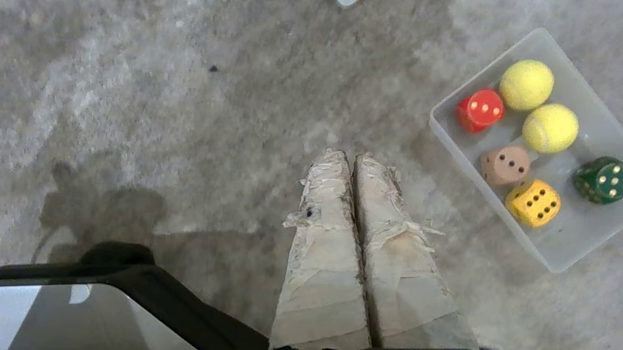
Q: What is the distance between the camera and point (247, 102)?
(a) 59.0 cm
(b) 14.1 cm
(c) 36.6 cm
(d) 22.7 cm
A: (a) 59.0 cm
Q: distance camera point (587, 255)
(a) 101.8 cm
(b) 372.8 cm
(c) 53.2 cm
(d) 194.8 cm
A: (c) 53.2 cm
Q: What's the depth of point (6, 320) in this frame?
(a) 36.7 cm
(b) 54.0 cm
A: (a) 36.7 cm
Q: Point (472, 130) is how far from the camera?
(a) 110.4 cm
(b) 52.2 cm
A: (b) 52.2 cm
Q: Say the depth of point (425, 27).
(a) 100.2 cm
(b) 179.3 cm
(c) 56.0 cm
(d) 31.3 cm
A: (c) 56.0 cm
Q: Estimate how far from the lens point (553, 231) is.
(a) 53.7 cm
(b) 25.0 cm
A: (a) 53.7 cm
